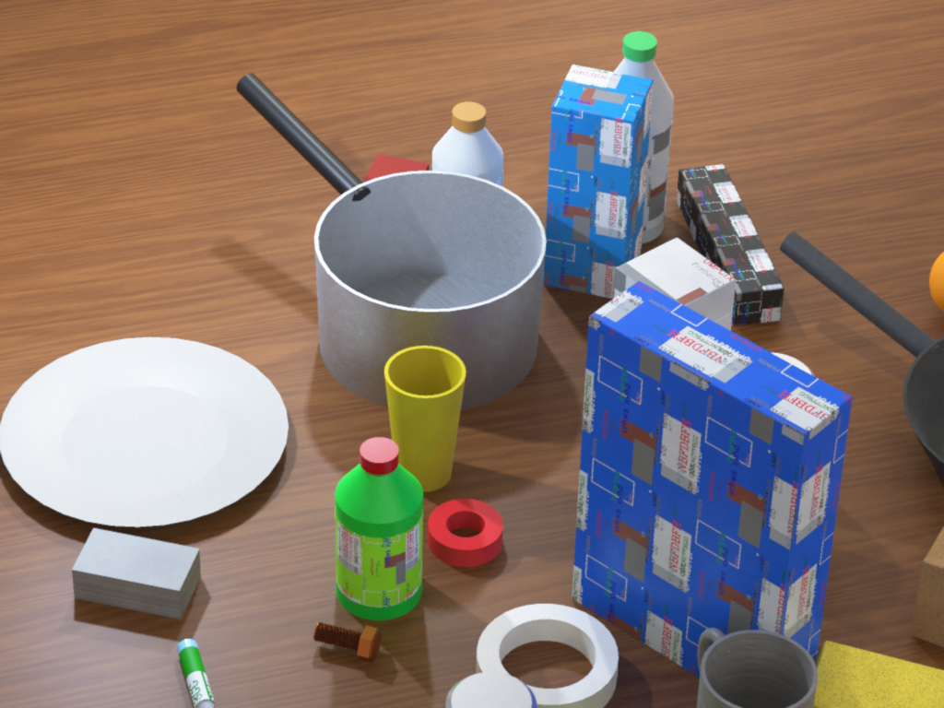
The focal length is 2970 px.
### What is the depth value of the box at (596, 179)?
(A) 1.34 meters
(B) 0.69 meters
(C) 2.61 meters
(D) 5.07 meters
(C) 2.61 meters

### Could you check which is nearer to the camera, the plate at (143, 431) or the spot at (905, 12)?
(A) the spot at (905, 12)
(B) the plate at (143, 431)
(B) the plate at (143, 431)

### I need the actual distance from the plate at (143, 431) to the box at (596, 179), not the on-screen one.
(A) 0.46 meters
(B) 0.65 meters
(A) 0.46 meters

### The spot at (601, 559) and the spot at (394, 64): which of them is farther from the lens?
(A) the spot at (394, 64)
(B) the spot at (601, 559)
(A) the spot at (394, 64)

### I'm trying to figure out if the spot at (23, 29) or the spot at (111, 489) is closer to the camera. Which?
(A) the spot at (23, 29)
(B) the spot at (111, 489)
(B) the spot at (111, 489)

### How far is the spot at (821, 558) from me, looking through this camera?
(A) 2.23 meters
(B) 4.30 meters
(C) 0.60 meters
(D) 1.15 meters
(A) 2.23 meters

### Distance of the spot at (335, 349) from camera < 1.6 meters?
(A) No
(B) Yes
(A) No

